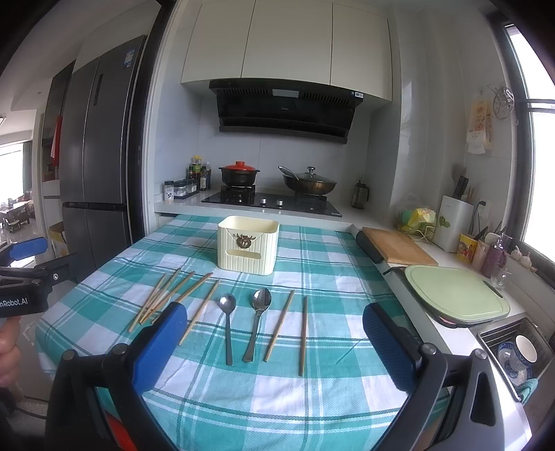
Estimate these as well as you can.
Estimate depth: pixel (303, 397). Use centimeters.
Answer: Roughly 25.3 cm
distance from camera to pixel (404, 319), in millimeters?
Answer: Roughly 424 mm
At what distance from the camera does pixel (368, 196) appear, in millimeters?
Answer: Roughly 1316 mm
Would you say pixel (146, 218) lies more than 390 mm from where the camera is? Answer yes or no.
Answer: Yes
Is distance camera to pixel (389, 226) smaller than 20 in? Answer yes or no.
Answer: No
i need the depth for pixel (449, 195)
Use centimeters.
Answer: Roughly 78.8 cm
